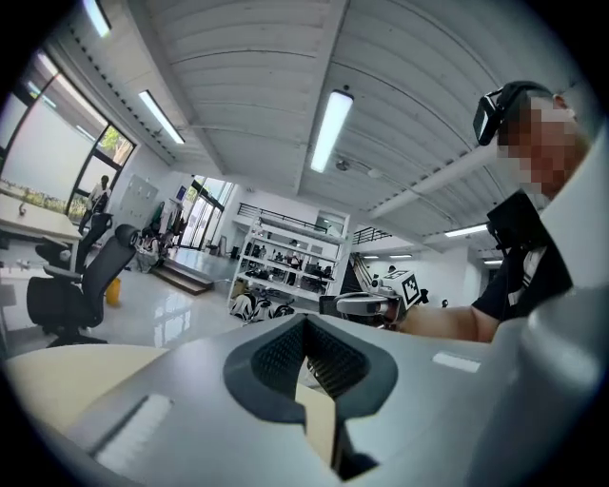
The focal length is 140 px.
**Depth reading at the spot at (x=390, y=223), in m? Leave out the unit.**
3.5

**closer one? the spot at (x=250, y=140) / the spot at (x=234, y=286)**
spot at (x=250, y=140)

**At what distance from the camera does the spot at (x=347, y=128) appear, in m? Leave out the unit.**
1.5

